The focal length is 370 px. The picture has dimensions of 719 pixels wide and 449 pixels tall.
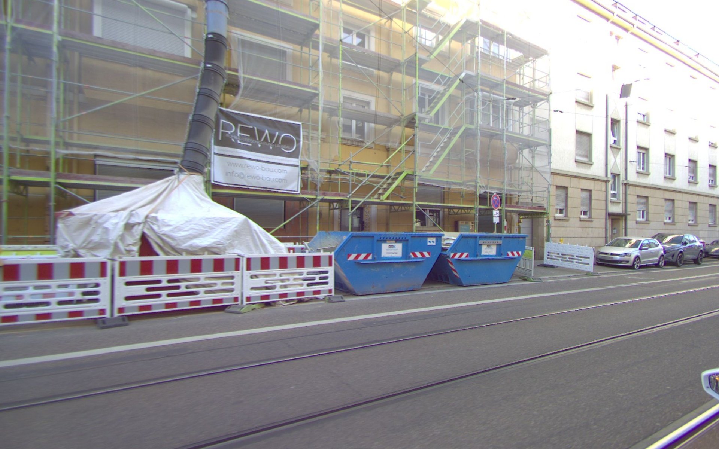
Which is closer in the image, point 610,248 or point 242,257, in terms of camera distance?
point 242,257

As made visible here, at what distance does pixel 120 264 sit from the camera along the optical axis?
243 inches

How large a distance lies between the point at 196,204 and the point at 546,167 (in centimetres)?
1517

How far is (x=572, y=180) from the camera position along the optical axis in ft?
69.2

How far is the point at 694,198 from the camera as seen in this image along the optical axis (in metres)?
30.1

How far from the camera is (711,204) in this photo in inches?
1265

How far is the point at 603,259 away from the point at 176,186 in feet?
59.8

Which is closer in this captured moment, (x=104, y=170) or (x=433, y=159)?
(x=104, y=170)

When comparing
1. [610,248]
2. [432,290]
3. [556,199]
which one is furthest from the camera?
[556,199]

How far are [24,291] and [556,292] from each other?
1137 centimetres

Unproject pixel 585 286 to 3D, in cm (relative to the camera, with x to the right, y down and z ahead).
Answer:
(616, 157, 1017)

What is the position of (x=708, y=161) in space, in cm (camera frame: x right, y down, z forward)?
(2984, -545, 3175)

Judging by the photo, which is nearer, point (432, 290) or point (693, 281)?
point (432, 290)

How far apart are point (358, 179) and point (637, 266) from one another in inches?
528

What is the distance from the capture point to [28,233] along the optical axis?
7.63m

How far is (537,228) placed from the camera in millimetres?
19781

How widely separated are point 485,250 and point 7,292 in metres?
11.4

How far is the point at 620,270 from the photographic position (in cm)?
1499

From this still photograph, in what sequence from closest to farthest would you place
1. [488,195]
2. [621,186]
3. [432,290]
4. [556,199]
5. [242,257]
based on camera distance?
[242,257]
[432,290]
[488,195]
[556,199]
[621,186]

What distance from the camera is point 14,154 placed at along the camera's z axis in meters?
8.08

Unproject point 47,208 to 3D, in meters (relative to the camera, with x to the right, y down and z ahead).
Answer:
(-7.84, -0.43, 9.18)

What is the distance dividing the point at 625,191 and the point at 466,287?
68.2ft

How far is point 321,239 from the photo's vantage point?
10.5 meters
